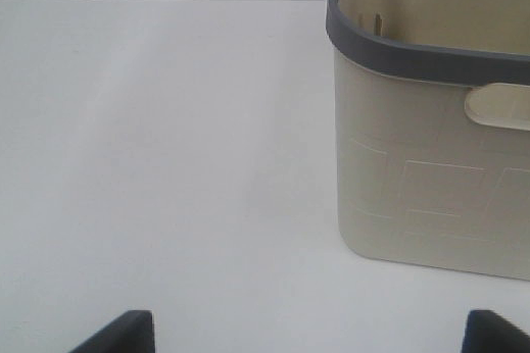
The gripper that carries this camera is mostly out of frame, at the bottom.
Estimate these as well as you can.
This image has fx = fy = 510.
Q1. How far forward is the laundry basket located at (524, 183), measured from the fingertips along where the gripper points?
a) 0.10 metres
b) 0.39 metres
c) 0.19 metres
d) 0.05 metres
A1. c

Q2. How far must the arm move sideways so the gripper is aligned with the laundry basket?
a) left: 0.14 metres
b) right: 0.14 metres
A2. b

